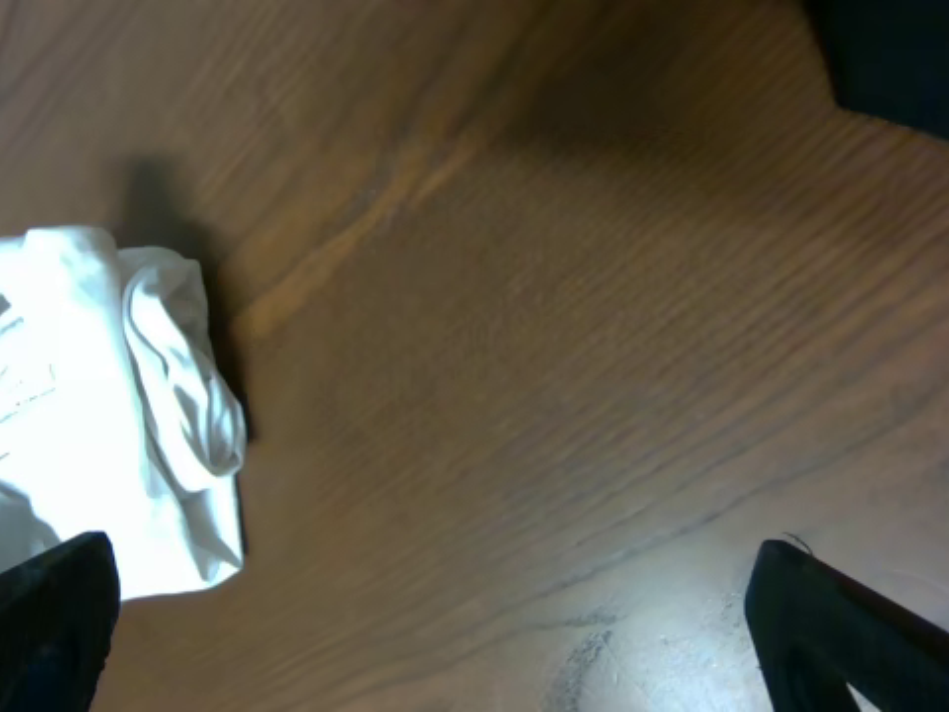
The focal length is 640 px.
Prompt: fingers to the shirt at column 103, row 428 how far
Response: about 8.8 in

